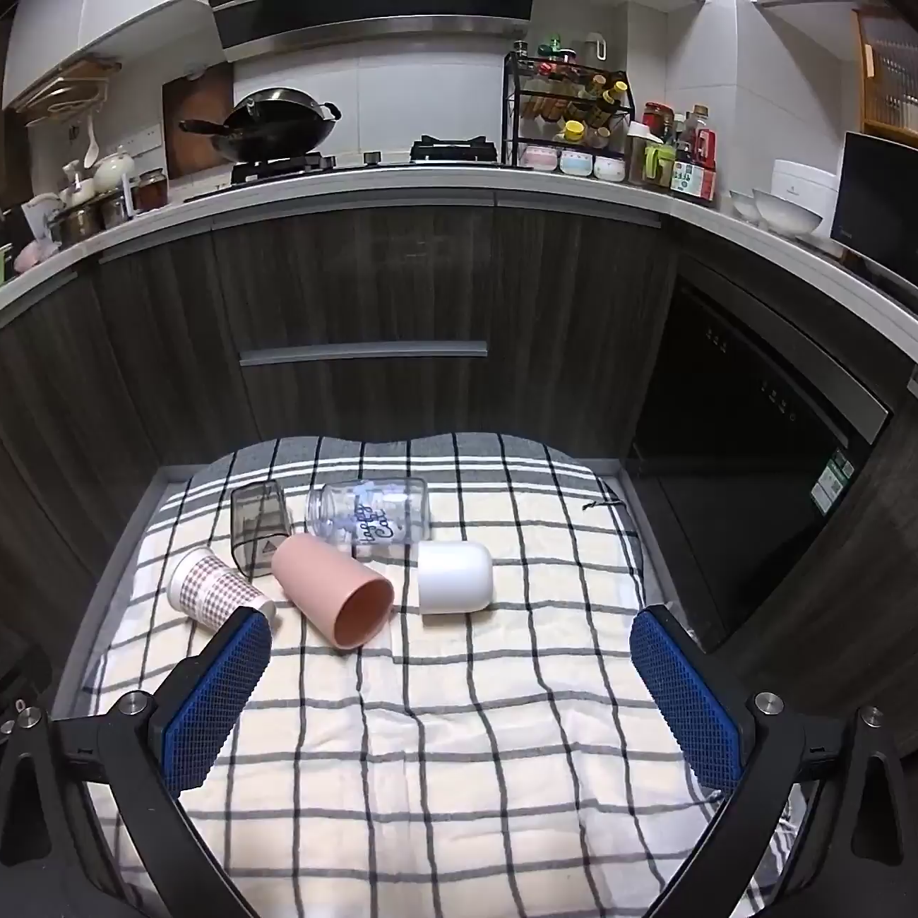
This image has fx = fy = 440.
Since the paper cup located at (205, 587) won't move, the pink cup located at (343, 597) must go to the left in the image to meet it.
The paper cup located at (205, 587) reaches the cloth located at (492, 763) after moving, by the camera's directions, 25.2 cm to the right, 12.9 cm down and 4.5 cm back.
